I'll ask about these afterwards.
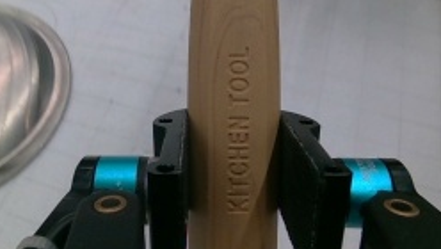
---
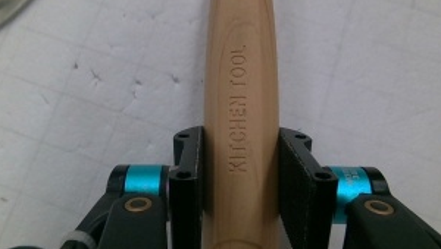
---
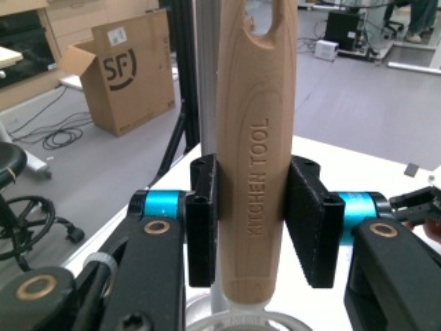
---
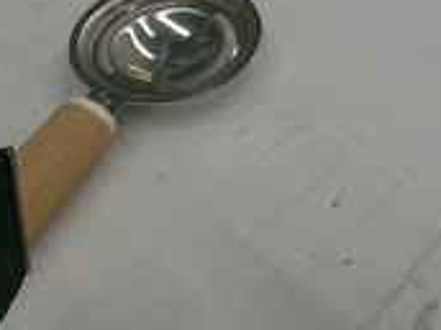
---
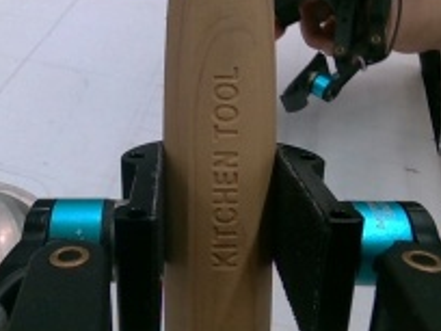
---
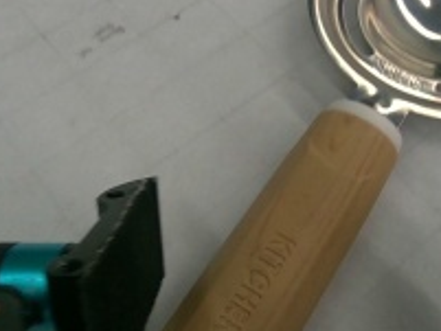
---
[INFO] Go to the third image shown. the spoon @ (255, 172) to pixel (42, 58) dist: 281.6 cm
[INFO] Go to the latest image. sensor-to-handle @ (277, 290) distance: 8.9 cm
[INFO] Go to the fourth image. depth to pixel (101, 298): 15.7 cm
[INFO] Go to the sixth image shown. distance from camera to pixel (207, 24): 14.6 cm
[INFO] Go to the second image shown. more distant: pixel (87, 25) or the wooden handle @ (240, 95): pixel (87, 25)
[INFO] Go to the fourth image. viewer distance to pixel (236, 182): 17.8 cm
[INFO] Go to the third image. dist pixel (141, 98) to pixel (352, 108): 143.7 cm
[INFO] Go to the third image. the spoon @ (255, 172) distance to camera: 8.6 cm
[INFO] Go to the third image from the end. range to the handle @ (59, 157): 16.9 cm
